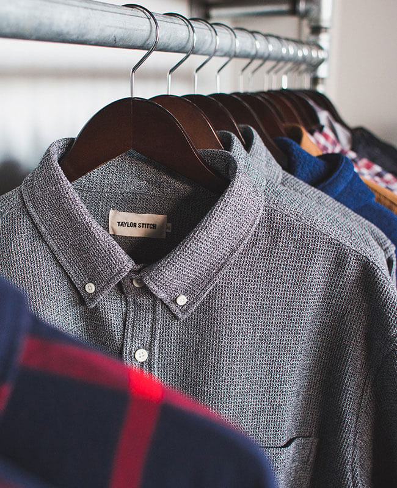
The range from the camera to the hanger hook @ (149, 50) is 0.755 m.
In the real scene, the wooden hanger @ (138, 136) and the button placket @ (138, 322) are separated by 0.173 m, point to point.
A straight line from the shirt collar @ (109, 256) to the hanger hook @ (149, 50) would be 0.201 m long.
